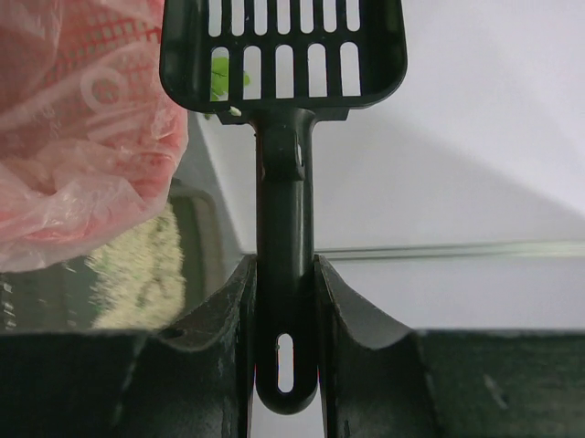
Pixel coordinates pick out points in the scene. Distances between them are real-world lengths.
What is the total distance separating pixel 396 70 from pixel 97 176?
6.66 inches

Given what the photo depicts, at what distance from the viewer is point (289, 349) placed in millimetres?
125

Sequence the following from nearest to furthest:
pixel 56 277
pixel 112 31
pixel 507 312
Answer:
pixel 112 31 → pixel 56 277 → pixel 507 312

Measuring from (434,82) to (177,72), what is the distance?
62.9 cm

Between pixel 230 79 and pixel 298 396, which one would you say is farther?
pixel 230 79

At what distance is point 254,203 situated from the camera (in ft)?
2.942

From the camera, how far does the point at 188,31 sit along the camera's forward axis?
157 millimetres

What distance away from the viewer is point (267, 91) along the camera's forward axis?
5.86 inches

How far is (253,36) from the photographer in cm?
15.7

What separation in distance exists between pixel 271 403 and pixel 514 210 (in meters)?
0.828

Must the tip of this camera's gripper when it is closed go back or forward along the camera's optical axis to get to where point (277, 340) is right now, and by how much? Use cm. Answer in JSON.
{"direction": "back", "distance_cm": 2.4}

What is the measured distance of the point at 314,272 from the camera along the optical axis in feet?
0.427

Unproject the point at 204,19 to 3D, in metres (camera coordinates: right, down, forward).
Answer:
(-0.040, -0.092, 0.163)

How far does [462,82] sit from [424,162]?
169 mm

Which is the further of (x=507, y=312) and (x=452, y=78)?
(x=507, y=312)

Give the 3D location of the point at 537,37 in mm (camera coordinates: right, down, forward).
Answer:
(414, -306, 594)

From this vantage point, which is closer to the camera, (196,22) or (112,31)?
(196,22)

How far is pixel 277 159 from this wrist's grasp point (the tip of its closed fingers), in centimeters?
4.6

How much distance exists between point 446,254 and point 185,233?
60.9 cm

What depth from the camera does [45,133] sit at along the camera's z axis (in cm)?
29.7

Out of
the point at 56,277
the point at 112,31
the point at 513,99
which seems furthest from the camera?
the point at 513,99

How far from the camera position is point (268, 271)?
0.128 m

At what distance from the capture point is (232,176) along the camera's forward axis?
862 millimetres

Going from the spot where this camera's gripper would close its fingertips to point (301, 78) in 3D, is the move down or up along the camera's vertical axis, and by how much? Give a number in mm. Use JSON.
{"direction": "up", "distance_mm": 77}

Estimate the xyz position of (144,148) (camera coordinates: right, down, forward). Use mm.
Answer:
(-115, -56, 280)

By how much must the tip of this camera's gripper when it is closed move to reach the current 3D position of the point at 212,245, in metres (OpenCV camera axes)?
(-0.130, 0.026, 0.456)

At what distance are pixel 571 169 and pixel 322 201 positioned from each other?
1.685ft
